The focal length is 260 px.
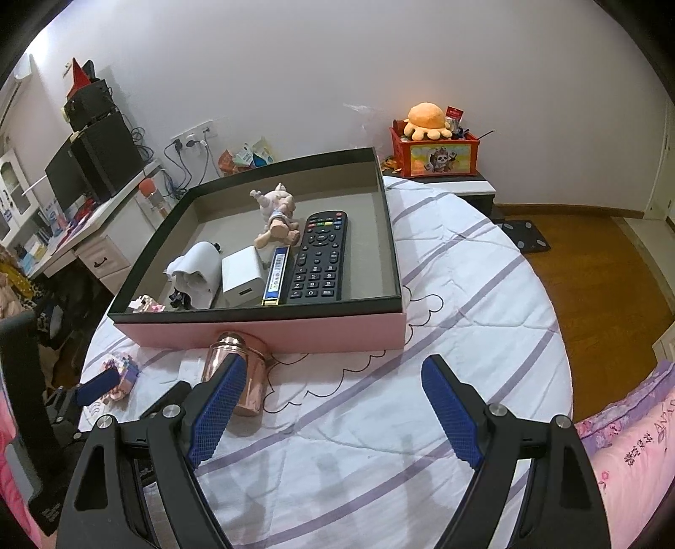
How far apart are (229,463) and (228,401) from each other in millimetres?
103

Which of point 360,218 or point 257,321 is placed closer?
point 257,321

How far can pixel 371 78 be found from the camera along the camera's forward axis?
2.586 feet

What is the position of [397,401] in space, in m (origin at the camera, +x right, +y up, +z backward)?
(0.043, -0.074, -0.157)

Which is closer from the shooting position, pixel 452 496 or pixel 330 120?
pixel 452 496

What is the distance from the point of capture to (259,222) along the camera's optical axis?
32.2cm

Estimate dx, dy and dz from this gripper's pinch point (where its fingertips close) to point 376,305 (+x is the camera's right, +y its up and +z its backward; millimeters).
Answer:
(24, 28, -17)

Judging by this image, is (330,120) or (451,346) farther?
(330,120)

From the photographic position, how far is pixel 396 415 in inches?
5.98

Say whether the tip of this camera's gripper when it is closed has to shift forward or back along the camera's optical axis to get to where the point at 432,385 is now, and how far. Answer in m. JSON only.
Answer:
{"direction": "back", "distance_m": 0.030}

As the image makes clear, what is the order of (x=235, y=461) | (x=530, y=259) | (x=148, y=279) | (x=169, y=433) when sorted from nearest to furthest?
(x=169, y=433)
(x=235, y=461)
(x=148, y=279)
(x=530, y=259)

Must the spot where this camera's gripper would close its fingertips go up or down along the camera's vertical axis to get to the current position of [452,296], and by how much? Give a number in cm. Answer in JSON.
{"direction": "up", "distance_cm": 3.1}

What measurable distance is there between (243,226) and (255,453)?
272 millimetres

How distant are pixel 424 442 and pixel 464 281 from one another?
0.447 feet

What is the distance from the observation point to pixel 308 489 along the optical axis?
12.9 cm

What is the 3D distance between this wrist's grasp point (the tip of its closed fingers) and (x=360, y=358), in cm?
6.0

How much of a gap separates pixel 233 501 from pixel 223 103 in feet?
4.165

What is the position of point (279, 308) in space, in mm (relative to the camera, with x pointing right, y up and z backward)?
(-32, -11, -156)

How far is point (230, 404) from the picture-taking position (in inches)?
3.64

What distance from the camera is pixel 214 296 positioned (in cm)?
24.4

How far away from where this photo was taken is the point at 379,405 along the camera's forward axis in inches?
6.26

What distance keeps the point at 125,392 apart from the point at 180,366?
9.1cm

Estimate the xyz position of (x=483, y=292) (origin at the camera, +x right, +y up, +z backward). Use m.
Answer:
(0.127, -0.002, -0.193)

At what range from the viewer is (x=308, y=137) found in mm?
1003

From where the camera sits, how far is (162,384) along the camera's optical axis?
198mm

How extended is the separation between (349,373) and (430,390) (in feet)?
0.279

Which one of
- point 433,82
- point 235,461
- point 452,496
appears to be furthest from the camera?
point 433,82
